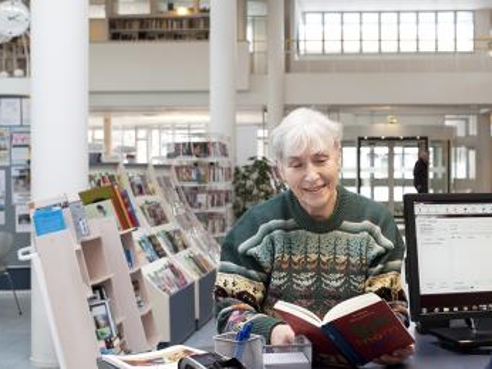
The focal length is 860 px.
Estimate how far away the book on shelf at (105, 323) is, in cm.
541.8
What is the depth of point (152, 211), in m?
8.812
